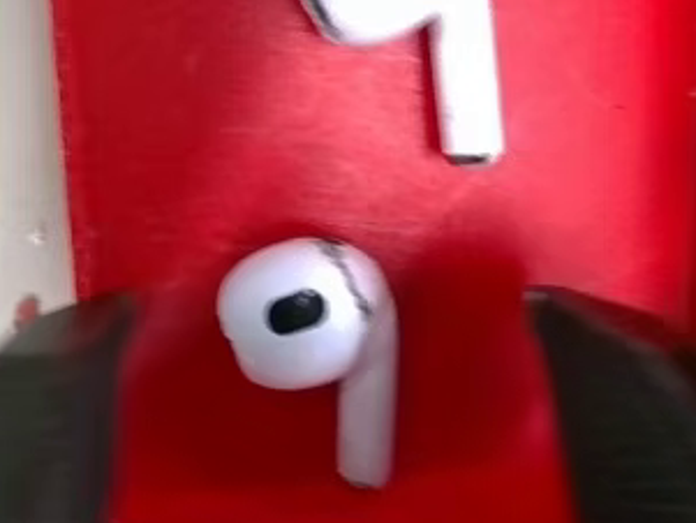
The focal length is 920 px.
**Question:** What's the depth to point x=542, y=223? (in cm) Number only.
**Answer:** 11.9

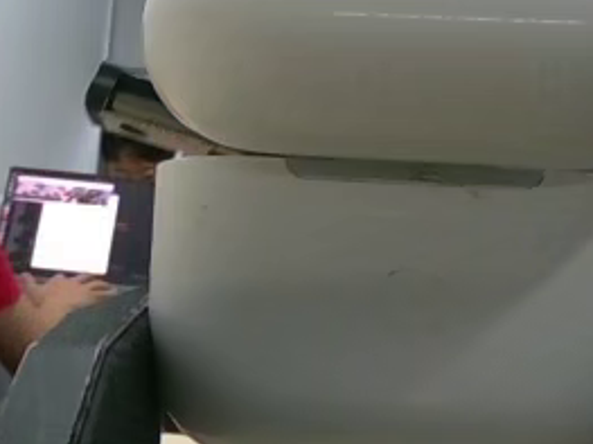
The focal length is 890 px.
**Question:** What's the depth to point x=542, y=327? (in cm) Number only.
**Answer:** 8.4

